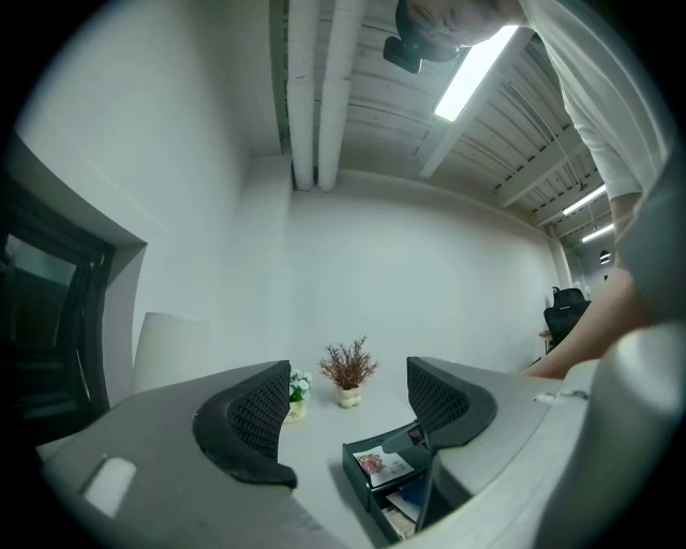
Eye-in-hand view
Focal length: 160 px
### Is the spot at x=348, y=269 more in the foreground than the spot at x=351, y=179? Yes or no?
Yes

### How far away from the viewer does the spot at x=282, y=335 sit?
3.7 feet

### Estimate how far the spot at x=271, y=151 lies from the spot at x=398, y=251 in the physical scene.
4.9 feet

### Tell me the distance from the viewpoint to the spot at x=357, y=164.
4.8 feet

